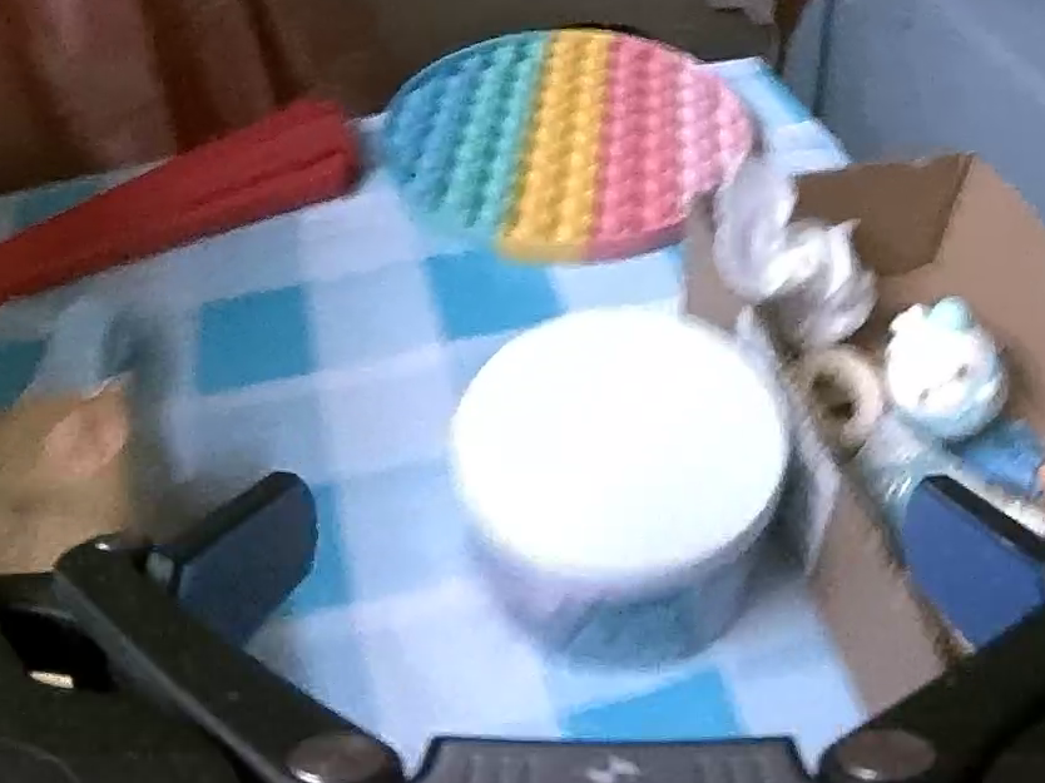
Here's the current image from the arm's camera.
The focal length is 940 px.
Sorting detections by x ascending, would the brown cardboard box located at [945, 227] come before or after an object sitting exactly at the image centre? After
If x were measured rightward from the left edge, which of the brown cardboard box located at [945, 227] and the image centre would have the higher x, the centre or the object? The object
